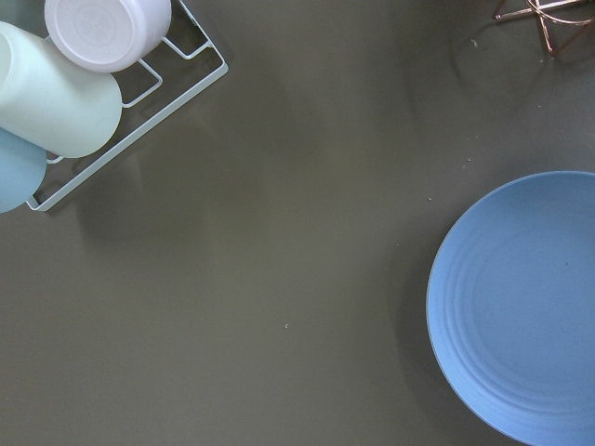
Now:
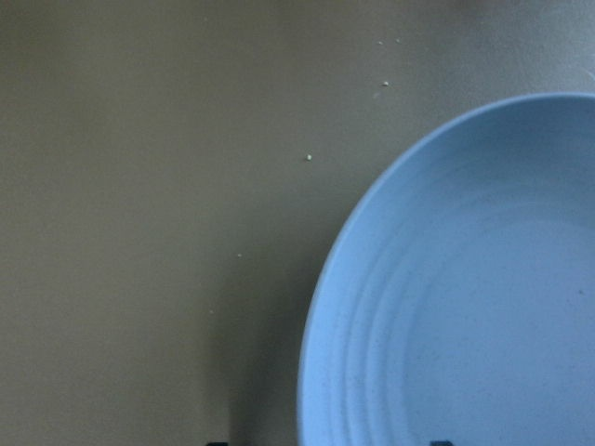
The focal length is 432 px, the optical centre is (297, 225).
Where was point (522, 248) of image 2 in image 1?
[537, 242]
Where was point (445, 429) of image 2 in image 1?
[492, 323]
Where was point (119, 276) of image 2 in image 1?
[347, 253]
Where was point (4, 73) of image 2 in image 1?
[296, 167]
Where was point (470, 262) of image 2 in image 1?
[509, 248]
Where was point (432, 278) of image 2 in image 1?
[489, 256]
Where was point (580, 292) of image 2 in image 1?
[568, 264]
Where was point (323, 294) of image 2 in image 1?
[437, 263]
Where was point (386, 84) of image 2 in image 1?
[469, 160]
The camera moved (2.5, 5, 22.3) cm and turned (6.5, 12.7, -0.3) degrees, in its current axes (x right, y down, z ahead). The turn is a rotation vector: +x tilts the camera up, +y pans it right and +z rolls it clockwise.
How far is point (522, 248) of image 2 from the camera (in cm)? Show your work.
Match in image 1: (537, 242)
Lens distortion: small
Without the rotation = (537, 242) rotated by (-6.5, -12.7, 0.3) degrees = (425, 289)
Disparity in x = 425 - 522 = -97 px
Pixels from centre = 425 - 297 = 128 px
Depth = (focal length * move right - pixels from centre * move ahead) / disparity = (432 * 2.5 - 128 * 22.3) / (-97) = (1080 - 2854.4) / (-97) = -1774.4 / (-97) = 18.3 cm
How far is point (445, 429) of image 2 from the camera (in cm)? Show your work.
Match in image 1: (492, 323)
Lens distortion: small
Without the rotation = (492, 323) rotated by (-6.5, -12.7, 0.3) degrees = (389, 368)
Disparity in y = 368 - 429 = -61 px
Pixels from centre = 368 - 225 = 143 px
Depth = (focal length * move down - pixels from centre * move ahead) / disparity = (432 * 5 - 143 * 22.3) / (-61) = (2160 - 3188.9) / (-61) = -1028.9 / (-61) = 16.9 cm
